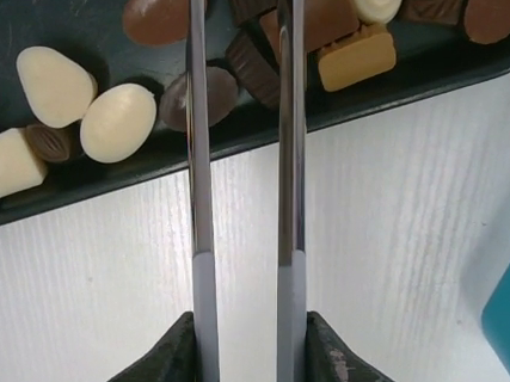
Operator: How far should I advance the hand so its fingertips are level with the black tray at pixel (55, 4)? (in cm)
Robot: 14.7
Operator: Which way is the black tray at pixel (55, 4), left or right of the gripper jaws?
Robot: left
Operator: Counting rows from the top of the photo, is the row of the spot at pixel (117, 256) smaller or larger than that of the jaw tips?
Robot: smaller
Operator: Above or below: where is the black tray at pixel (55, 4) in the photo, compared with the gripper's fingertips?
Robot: above
